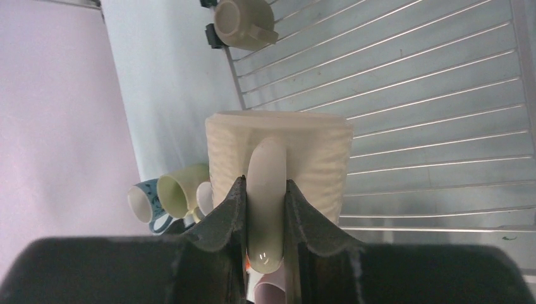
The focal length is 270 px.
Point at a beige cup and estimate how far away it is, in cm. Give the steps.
Position in the image: (244, 23)
Endpoints: (214, 25), (274, 25)
Size in pixels = 274 - 214 = 60 px
Actual size ≈ 7.3 cm
Distance = focal length * actual size / size in pixels = 270 * 7.3 / 60 = 32.9 cm
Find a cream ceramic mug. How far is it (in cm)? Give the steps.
Position in the image: (270, 145)
Endpoints: (279, 111), (279, 266)
Size in pixels = 266 - 111 = 155 px
Actual size ≈ 8.0 cm
Distance = focal length * actual size / size in pixels = 270 * 8.0 / 155 = 13.9 cm
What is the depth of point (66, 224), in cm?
64.9
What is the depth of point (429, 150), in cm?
32.6
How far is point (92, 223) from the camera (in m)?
0.699
